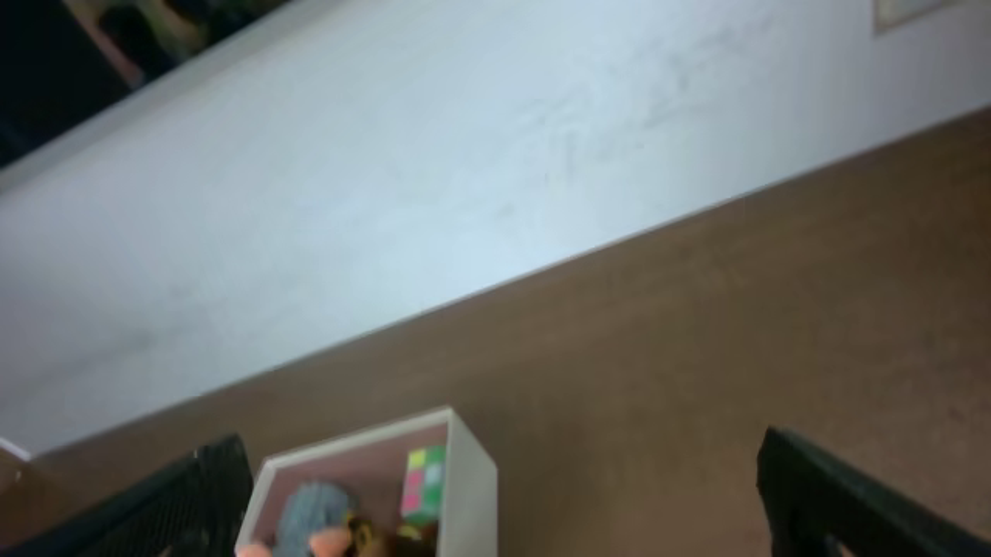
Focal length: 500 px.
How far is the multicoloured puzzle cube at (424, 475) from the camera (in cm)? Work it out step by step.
Real size ~ 6.2 cm
Endpoints: (419, 525), (427, 447)
Size in the image = sqrt((427 - 419)**2 + (525 - 447)**2) = 78 px
Depth = focal length * real size / size in the image = 500 * 6.2 / 78 = 39.7 cm
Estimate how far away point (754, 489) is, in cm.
34.9
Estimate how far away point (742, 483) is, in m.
0.356
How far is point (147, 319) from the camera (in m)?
0.703
